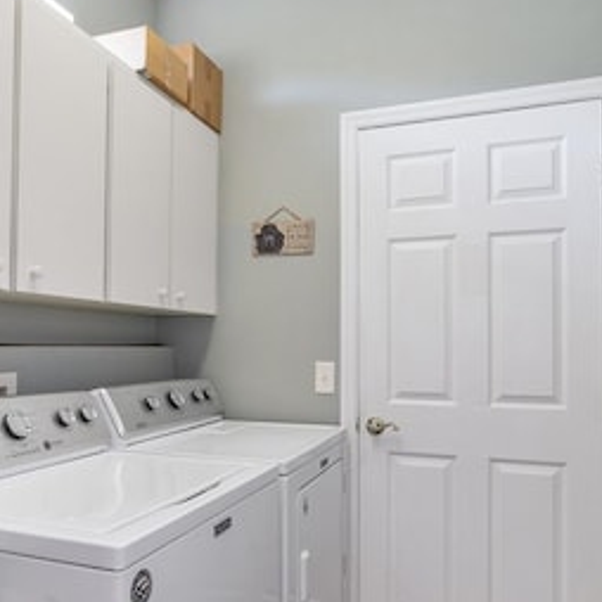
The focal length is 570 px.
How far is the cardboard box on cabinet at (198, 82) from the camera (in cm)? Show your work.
Edge pixels: (194, 43), (214, 131)
Real span ≈ 37.0 cm
Apparent span = √((214 - 194)² + (131 - 43)²) = 90 px
Distance from the camera = focal length · real span / apparent span = 570 · 37.0 / 90 = 234.3 cm
